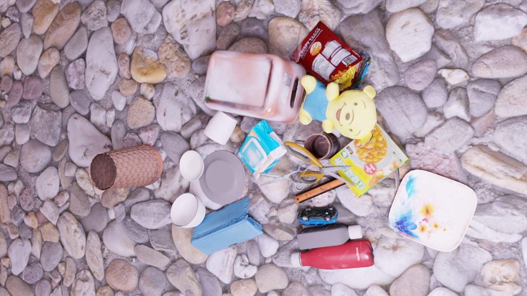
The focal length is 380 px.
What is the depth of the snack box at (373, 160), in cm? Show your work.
Edge pixels: (342, 177), (392, 139)
True size ≈ 17.0 cm
Size in the image = √((392 - 342)² + (177 - 139)²) = 63 px
Depth = focal length · true size / size in the image = 380 · 17.0 / 63 = 102.5 cm
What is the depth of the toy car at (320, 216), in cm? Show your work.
Edge pixels: (297, 218), (337, 214)
True size ≈ 11.9 cm
Size in the image = √((337 - 297)² + (218 - 214)²) = 40 px
Depth = focal length · true size / size in the image = 380 · 11.9 / 40 = 113.0 cm
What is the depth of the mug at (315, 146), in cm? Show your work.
Edge pixels: (295, 141), (339, 142)
True size ≈ 12.4 cm
Size in the image = √((339 - 295)² + (142 - 141)²) = 44 px
Depth = focal length · true size / size in the image = 380 · 12.4 / 44 = 107.1 cm
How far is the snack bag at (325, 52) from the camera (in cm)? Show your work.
Edge pixels: (302, 41), (361, 81)
True size ≈ 20.1 cm
Size in the image = √((361 - 302)² + (81 - 41)²) = 71 px
Depth = focal length · true size / size in the image = 380 · 20.1 / 71 = 107.6 cm
